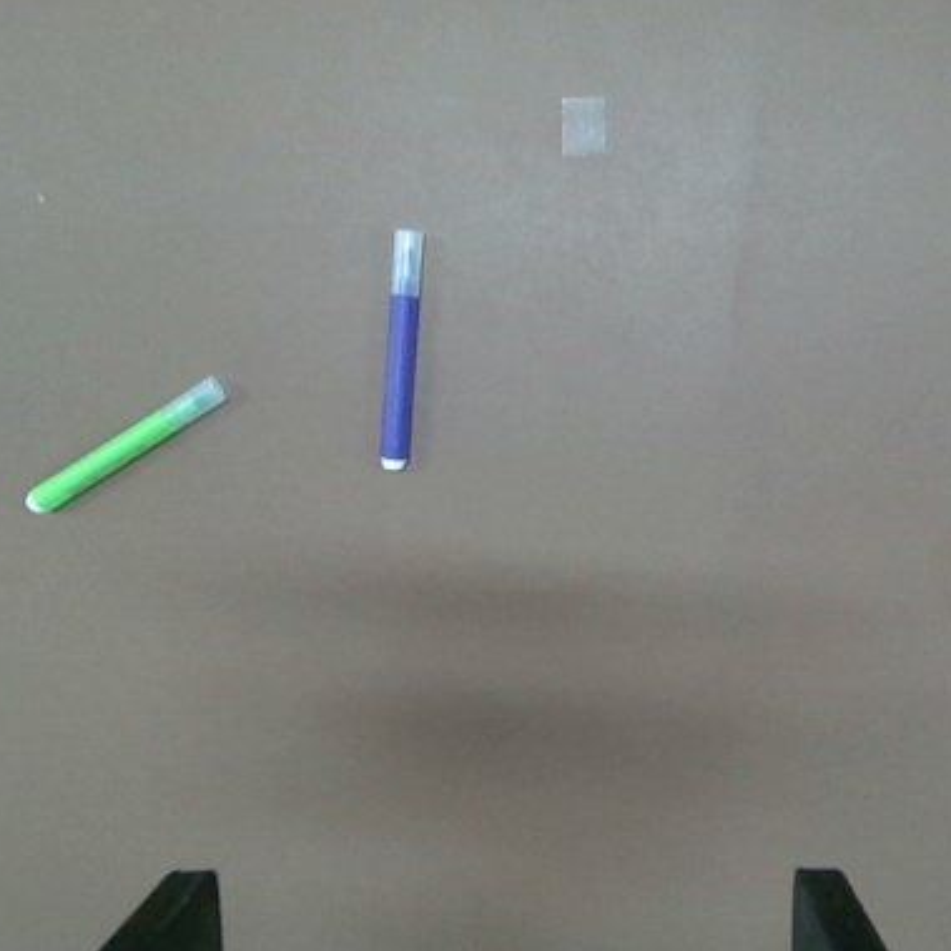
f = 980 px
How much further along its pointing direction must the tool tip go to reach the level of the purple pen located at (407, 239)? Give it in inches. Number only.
15.3
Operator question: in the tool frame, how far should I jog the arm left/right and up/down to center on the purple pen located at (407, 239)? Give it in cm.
left by 8.0; up by 18.6
